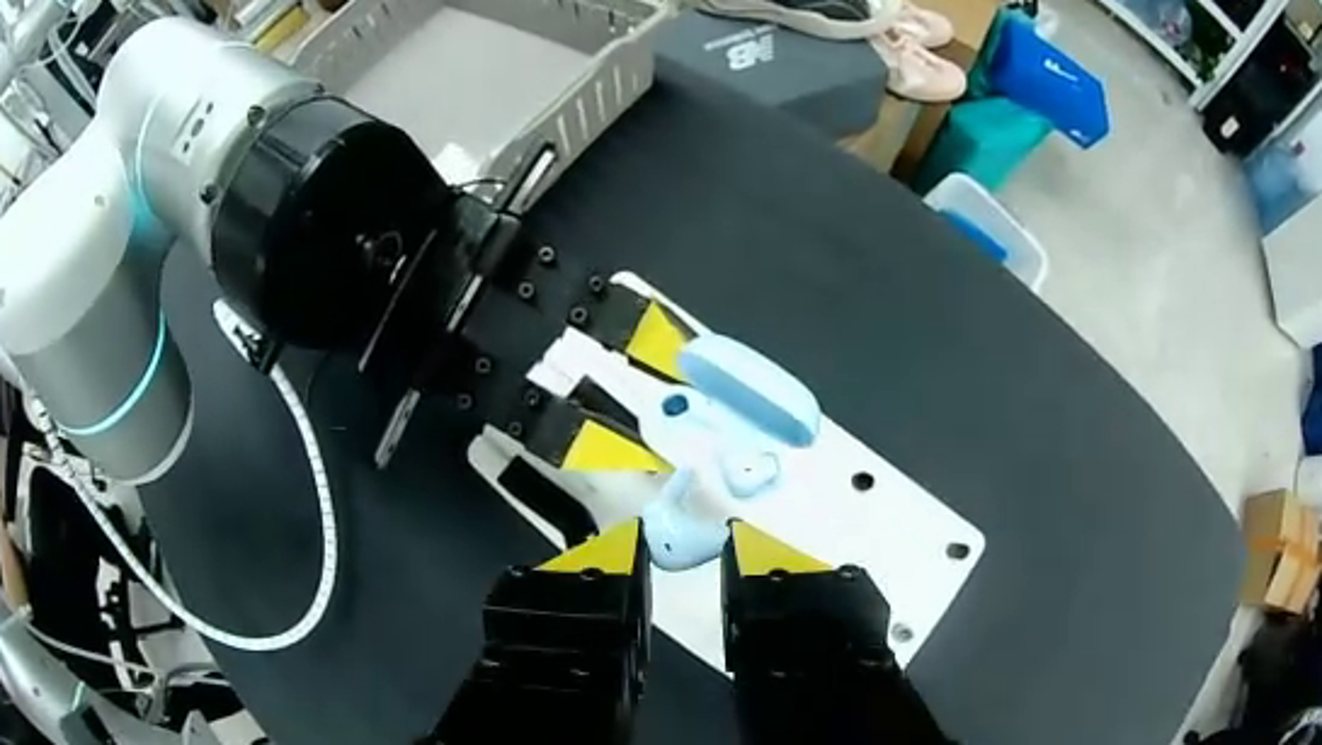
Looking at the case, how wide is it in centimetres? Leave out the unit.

1.9

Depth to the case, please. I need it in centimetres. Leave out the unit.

14.7

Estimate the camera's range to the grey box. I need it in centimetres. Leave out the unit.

42.2

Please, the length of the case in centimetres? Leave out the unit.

4.5

